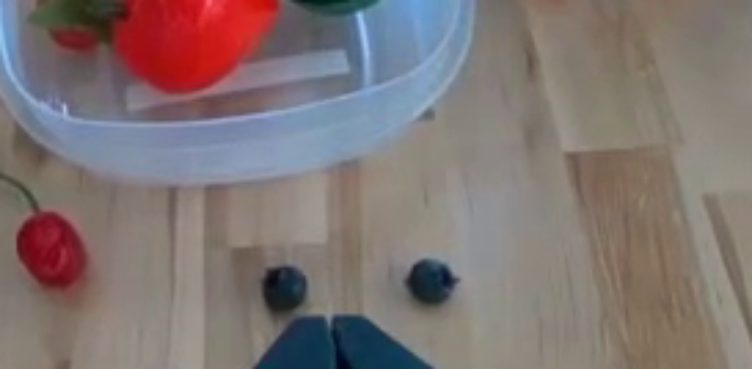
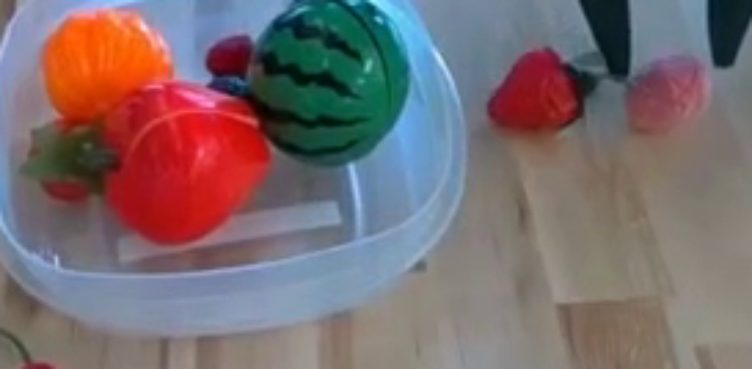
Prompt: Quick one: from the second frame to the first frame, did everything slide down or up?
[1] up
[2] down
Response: 1

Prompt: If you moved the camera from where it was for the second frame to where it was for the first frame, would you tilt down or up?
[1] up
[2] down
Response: 2

